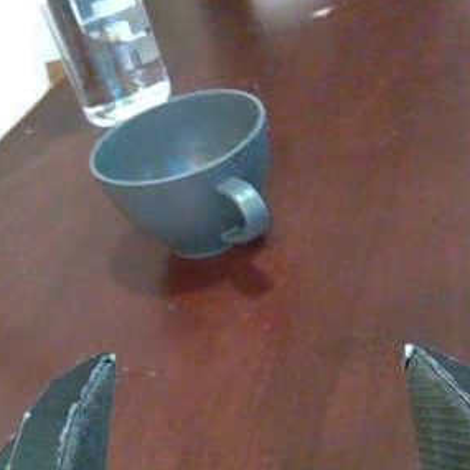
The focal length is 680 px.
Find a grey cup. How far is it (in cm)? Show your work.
Location: (206, 195)
Endpoints: (119, 207), (268, 146)
Size in pixels = sqrt((268 - 119)**2 + (207 - 146)**2) = 161 px
Actual size ~ 8.0 cm
Depth = focal length * actual size / size in pixels = 680 * 8.0 / 161 = 33.8 cm
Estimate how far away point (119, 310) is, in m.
0.356
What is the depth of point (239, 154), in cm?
31.6
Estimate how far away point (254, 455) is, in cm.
26.0
